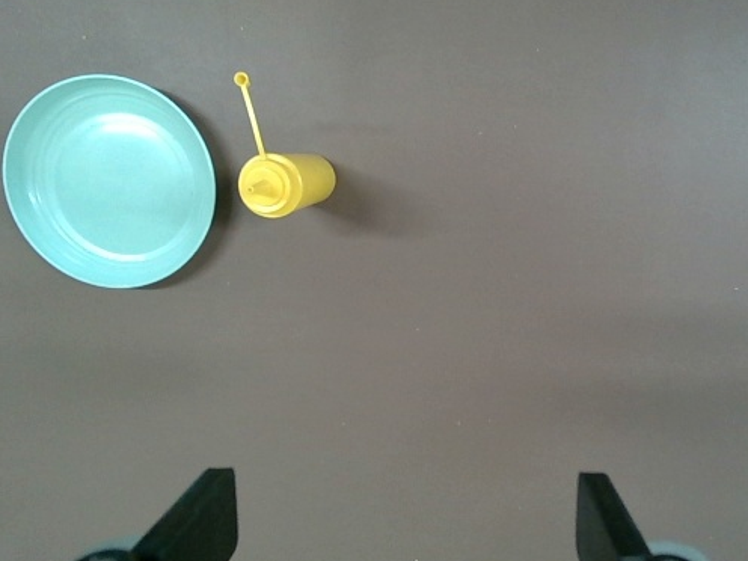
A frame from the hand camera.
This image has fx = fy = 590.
Before I do anything, I need to know how wide the mint green plate is. Answer in mm. Digits only.
198
How far away does the mint green plate sit from the point where this was shot, in mm? Digits only.
558
